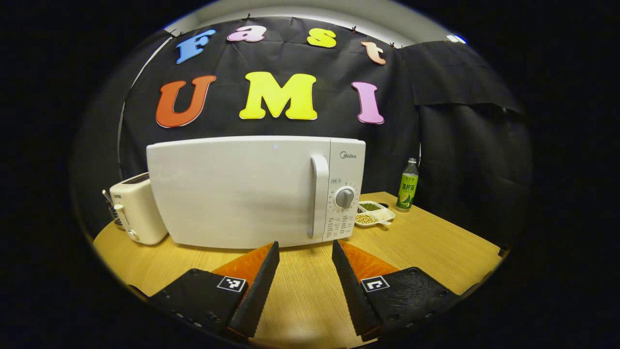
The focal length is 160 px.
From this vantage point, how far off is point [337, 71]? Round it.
I'd say 62 cm.
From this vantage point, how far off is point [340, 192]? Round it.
I'd say 26 cm.
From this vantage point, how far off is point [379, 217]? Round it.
I'd say 41 cm.
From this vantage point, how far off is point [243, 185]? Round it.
I'd say 23 cm.
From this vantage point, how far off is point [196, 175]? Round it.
I'd say 20 cm.
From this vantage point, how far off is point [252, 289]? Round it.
I'd say 6 cm.
